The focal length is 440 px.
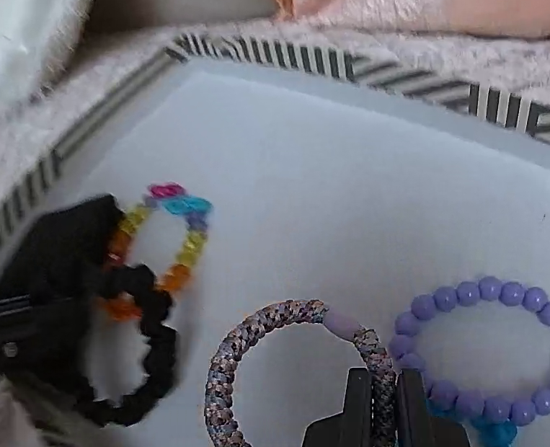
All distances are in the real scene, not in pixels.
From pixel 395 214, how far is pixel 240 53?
16.2 cm

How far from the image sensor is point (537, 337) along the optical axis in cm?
13.8

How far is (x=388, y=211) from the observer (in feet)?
0.64

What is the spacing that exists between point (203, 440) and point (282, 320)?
60 mm

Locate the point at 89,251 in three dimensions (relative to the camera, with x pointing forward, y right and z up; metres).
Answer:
(0.206, -0.092, -0.012)

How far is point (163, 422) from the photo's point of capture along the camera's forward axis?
0.536 ft

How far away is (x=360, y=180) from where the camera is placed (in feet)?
0.69

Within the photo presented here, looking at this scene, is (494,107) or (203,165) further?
(203,165)

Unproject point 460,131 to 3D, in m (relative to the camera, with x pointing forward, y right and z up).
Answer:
(0.207, 0.091, 0.048)

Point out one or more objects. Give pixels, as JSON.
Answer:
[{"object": "braided purple-grey hair tie", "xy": [226, 379]}, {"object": "blue bead bracelet", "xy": [504, 440]}]

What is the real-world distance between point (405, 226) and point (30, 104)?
17.27 inches

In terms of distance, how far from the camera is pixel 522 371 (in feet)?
0.43

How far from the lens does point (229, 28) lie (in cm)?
42.4

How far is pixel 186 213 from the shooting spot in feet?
0.75

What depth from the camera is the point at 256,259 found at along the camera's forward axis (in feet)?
0.66

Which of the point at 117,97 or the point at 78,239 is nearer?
the point at 78,239

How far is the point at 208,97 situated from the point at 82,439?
225 mm

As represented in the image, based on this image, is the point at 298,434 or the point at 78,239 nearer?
the point at 298,434
